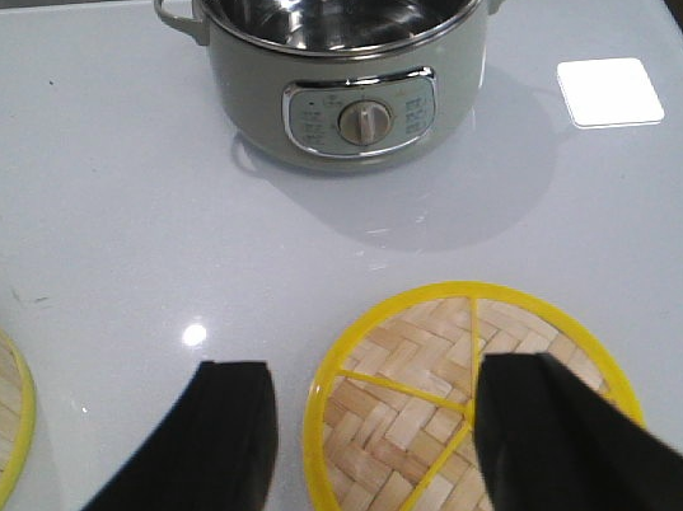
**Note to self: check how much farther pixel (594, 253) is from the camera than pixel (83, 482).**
about 78 mm

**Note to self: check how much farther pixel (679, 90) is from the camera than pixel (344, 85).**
about 150 mm

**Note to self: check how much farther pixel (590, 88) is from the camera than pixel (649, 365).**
about 163 mm

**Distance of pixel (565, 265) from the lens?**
about 500 mm

